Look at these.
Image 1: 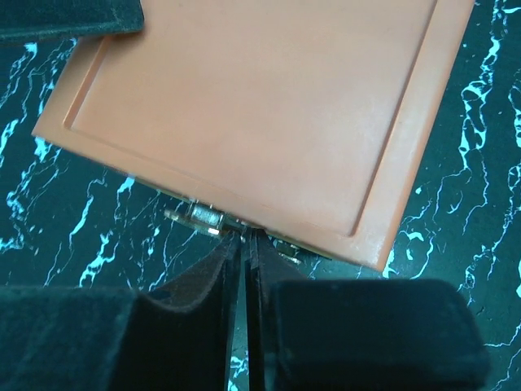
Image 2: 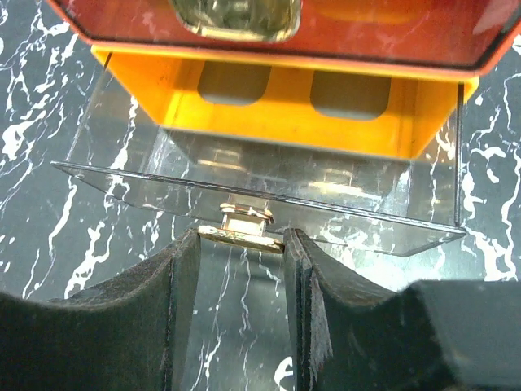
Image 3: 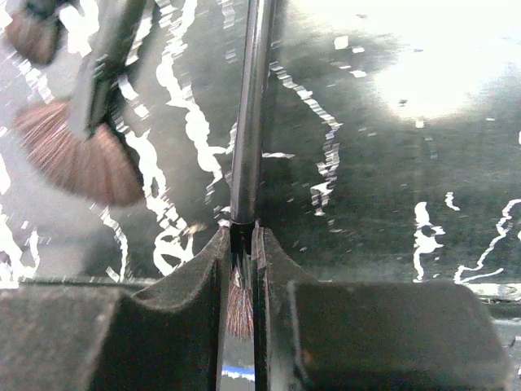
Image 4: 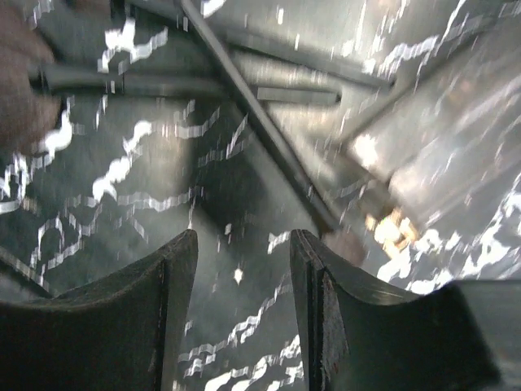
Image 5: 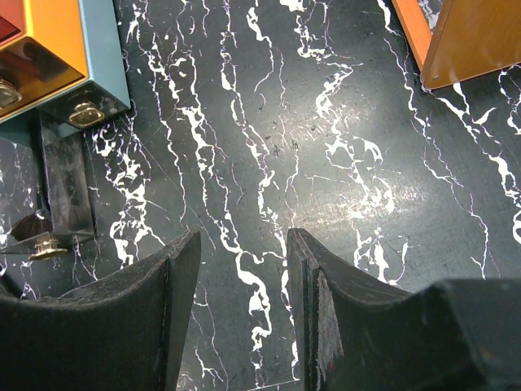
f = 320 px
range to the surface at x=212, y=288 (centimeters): 34.4
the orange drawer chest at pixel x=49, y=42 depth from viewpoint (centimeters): 30.6
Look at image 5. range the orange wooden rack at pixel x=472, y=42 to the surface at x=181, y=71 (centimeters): 31.9
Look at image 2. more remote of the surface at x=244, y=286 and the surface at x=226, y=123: surface at x=244, y=286
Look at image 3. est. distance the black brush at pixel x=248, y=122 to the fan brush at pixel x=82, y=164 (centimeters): 9.0
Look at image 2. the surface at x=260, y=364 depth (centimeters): 23.0
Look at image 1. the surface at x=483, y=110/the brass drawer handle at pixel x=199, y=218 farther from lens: surface at x=483, y=110
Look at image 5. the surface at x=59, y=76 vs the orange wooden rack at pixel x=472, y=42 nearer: orange wooden rack at pixel x=472, y=42
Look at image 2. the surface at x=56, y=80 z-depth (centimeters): 33.9
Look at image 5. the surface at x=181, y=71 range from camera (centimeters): 41.4
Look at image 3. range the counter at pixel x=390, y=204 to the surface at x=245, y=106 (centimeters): 7.6
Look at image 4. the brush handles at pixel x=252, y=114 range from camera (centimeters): 17.2
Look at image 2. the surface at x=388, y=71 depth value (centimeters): 11.7
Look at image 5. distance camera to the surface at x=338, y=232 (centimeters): 32.1
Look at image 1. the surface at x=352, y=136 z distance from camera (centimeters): 12.9
